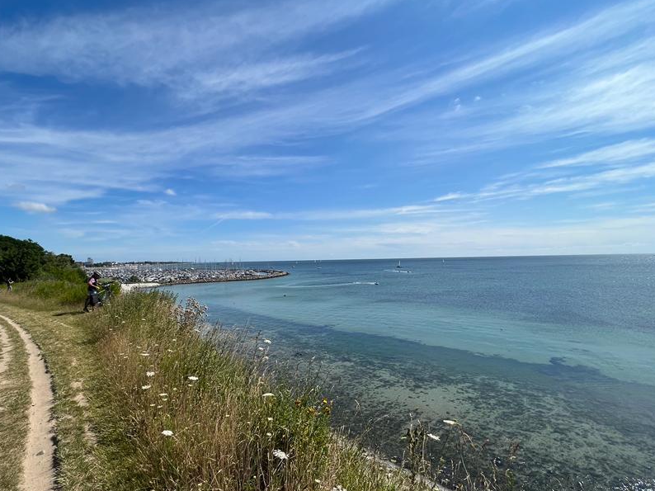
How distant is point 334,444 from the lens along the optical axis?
189 inches

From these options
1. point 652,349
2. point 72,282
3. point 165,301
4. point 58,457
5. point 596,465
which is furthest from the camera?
point 72,282

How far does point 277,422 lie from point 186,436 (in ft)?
3.79

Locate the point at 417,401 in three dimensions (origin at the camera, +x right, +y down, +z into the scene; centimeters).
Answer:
(270, 488, 1113)

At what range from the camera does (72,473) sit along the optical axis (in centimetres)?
406

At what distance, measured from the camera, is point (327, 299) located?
40.8 meters

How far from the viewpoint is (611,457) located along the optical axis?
8.51m

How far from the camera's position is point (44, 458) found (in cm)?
436

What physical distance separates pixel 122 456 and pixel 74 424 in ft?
5.52

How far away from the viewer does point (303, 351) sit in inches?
647

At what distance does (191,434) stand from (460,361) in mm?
14326

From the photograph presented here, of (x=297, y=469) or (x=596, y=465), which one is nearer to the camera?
(x=297, y=469)

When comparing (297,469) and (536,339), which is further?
(536,339)

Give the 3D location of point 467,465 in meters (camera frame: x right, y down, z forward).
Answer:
(2.97, 4.81, 7.83)

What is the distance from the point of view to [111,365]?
25.4 ft

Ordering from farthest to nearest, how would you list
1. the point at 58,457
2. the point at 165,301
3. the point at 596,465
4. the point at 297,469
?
the point at 165,301
the point at 596,465
the point at 58,457
the point at 297,469

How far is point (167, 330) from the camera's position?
9.89 meters

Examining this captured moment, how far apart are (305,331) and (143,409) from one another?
55.7ft

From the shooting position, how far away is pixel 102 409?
5.98 metres

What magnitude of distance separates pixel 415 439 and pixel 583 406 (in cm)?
1134

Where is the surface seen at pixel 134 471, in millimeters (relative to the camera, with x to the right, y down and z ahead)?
(-2348, 2768, 4024)

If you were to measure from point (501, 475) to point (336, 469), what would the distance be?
5293 millimetres

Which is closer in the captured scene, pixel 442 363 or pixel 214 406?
pixel 214 406
